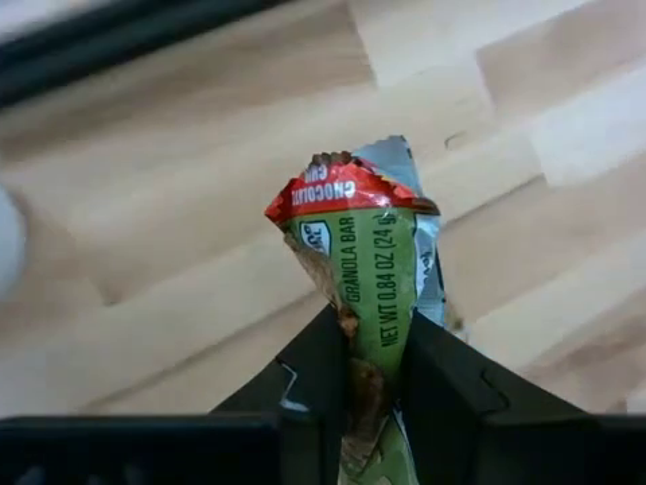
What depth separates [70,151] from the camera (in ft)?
0.640

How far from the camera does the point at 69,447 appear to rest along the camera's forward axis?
35 millimetres

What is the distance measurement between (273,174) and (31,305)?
0.125 m

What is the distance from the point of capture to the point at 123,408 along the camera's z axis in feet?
0.679

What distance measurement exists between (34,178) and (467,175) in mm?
207

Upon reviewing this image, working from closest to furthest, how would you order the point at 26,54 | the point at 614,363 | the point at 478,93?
the point at 26,54 < the point at 478,93 < the point at 614,363

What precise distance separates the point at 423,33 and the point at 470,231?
0.340 ft

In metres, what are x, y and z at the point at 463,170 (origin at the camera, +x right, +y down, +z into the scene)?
(0.074, -0.038, 0.227)

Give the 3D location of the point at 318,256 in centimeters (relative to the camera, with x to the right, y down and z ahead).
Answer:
(-0.1, 0.3, 8.7)

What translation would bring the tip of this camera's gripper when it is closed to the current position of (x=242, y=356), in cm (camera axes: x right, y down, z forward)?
(-5.1, 3.6, 10.5)

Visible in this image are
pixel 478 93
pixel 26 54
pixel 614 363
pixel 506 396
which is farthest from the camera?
pixel 614 363

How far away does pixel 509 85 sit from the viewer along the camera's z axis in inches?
8.98

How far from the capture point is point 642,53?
9.45 inches

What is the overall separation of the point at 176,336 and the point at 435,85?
7.02 inches

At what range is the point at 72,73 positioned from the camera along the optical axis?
0.188m

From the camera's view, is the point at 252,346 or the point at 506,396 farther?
the point at 252,346

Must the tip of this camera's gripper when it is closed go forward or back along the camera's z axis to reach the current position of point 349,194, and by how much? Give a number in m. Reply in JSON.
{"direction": "back", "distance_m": 0.026}

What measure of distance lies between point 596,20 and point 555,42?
28mm

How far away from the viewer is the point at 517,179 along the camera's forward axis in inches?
9.16

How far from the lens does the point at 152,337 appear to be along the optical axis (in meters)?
0.207

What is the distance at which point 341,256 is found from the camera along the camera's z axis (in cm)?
8.4

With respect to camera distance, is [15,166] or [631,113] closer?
[15,166]

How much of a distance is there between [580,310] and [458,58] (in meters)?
0.156

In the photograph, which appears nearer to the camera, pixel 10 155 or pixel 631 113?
pixel 10 155

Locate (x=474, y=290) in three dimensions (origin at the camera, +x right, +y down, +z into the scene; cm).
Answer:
(8.1, 2.6, 23.3)

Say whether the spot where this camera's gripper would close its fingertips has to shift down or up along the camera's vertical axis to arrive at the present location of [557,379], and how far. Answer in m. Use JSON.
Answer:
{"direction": "down", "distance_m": 0.058}

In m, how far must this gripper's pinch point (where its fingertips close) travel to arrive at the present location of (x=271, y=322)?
0.115
